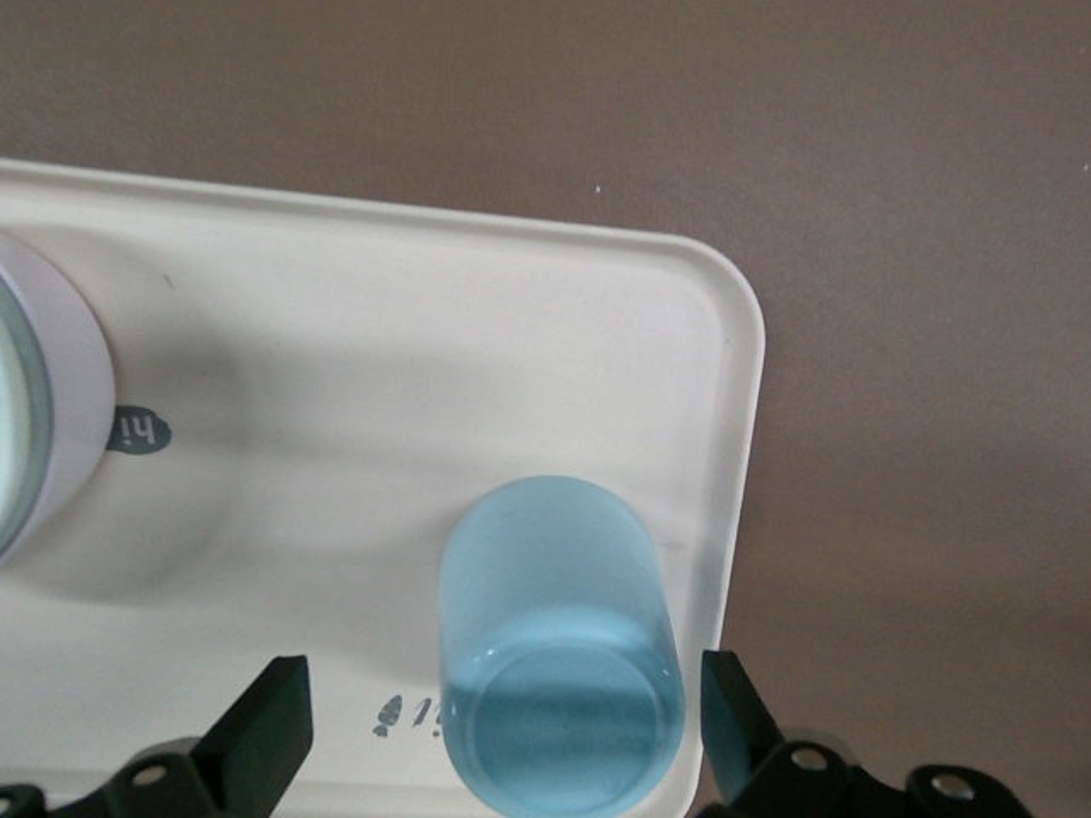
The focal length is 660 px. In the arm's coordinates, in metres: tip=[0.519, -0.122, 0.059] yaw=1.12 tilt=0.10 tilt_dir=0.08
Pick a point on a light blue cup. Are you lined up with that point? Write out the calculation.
Light blue cup: at (563, 682)
Going straight down, the gripper lands at: (509, 666)
Offset right in the picture ≈ 0.012 m
Offset up in the picture ≈ 0.011 m (measured in the arm's xy plane; from this camera angle, the point appears below the landing spot)
Picture right, in the arm's axes = (cos(yaw), sin(yaw)) = (cos(1.12), sin(1.12)) = (0.436, 0.900)
Picture up, in the arm's axes = (-sin(yaw), cos(yaw)) = (-0.900, 0.436)
Move = offset right × picture right + offset up × picture up = 0.012 × (0.436, 0.900) + 0.011 × (-0.900, 0.436) = (-0.005, 0.016) m
New position = tip + move = (0.519, -0.122) + (-0.005, 0.016) = (0.514, -0.106) m
Length of the move = √((-0.005)² + 0.016²) = 0.017 m
Lined up (within 0.02 m)? 0.017 < 0.02, so yes
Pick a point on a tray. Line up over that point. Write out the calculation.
Tray: at (343, 367)
Going straight down, the gripper lands at: (509, 666)
Offset right in the picture ≈ -0.051 m
Offset up in the picture ≈ 0.070 m
Picture right, in the arm's axes = (cos(yaw), sin(yaw)) = (cos(1.12), sin(1.12)) = (0.436, 0.900)
Picture up, in the arm's axes = (-sin(yaw), cos(yaw)) = (-0.900, 0.436)
Move = offset right × picture right + offset up × picture up = -0.051 × (0.436, 0.900) + 0.070 × (-0.900, 0.436) = (-0.085, -0.015) m
New position = tip + move = (0.519, -0.122) + (-0.085, -0.015) = (0.434, -0.137) m
Length of the move = √((-0.085)² + (-0.015)²) = 0.086 m
Lined up already (within 0.02 m)? 0.086 ≥ 0.02, so no
